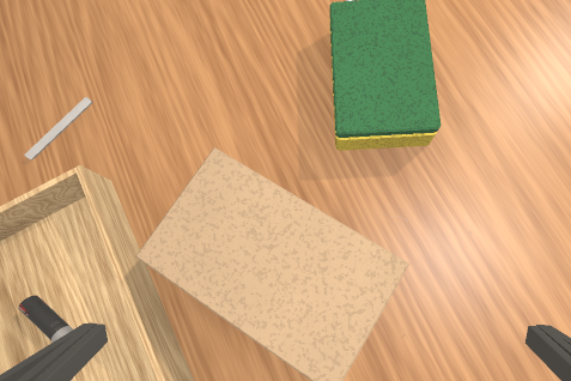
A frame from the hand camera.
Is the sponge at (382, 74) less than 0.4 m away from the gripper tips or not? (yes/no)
yes
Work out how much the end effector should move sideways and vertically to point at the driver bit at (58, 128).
0.171 m left, 0.047 m up
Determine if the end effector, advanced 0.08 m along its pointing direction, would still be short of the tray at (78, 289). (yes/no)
yes
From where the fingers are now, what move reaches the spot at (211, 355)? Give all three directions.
0.058 m left, 0.075 m down, 0.090 m forward
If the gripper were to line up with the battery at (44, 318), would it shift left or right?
left
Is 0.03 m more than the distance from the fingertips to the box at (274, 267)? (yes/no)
no
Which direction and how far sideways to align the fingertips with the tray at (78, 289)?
0.140 m left
